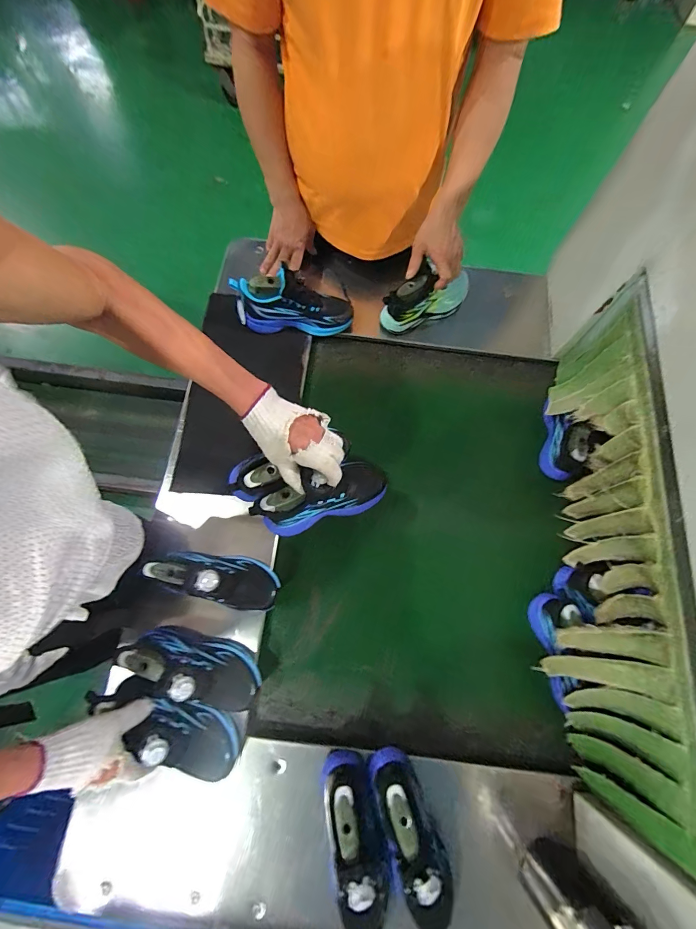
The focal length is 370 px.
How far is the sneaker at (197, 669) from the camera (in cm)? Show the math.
Opposite edges: (119, 651), (261, 685)
True size parallel to the image plane ≈ 22.3 cm
Size in pixels = √((261 − 119)² + (685 − 651)²) = 146 px
Distance from the camera = focal length × true size / size in pixels = 370 × 22.3 / 146 = 56.5 cm
